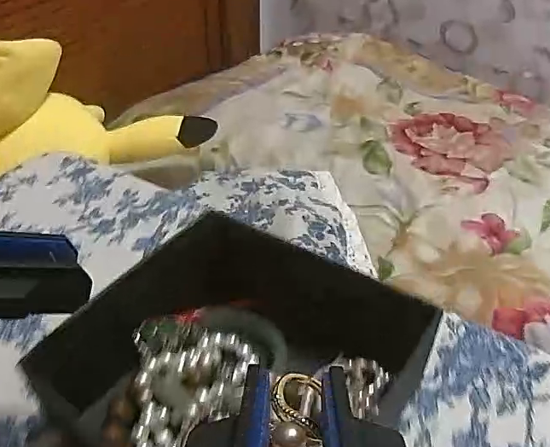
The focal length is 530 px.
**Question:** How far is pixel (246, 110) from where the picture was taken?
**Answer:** 1.051 meters from the camera.

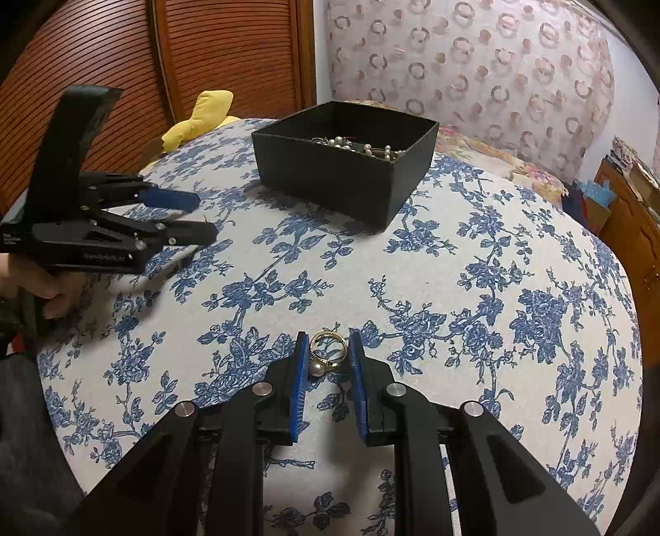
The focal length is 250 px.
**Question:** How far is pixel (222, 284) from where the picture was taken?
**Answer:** 0.160 meters from the camera.

